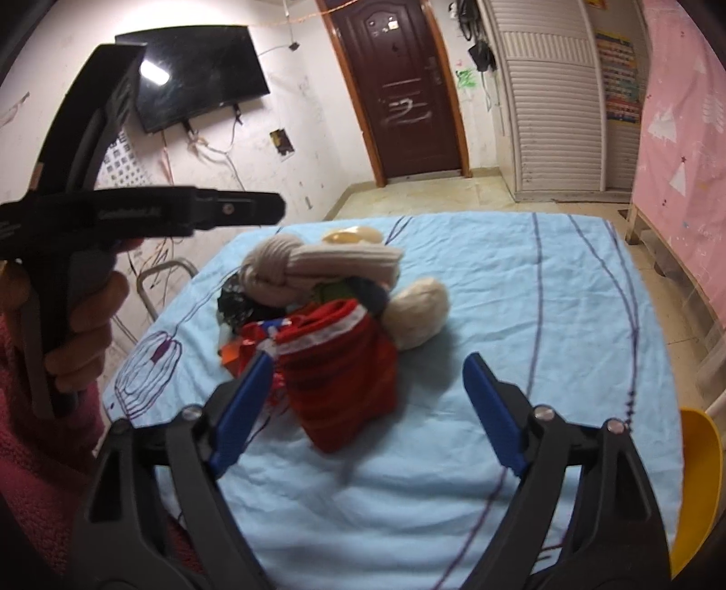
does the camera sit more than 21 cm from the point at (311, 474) no
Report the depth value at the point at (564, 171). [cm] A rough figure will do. Approximately 147 cm.
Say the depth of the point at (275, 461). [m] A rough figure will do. Close to 0.15 m.
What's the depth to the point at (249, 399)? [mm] 85 mm or so.
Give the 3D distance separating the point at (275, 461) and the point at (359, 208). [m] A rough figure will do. That's roughly 2.29 m.
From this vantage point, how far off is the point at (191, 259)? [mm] Estimated at 1023 mm.
